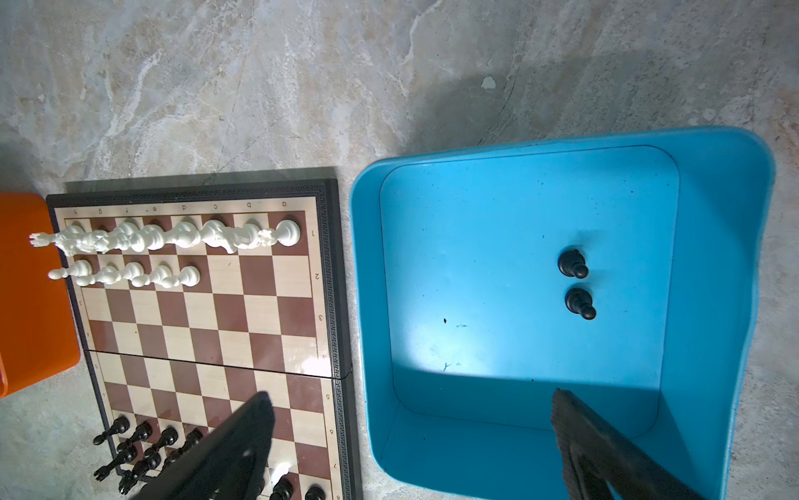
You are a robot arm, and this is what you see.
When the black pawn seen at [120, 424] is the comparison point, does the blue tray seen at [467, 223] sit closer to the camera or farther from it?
closer
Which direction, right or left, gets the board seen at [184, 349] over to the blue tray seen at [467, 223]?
right
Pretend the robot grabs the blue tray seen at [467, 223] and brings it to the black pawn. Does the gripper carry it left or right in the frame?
left
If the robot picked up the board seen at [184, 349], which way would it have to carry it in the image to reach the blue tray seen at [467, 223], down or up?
up
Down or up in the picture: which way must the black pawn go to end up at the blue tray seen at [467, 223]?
up
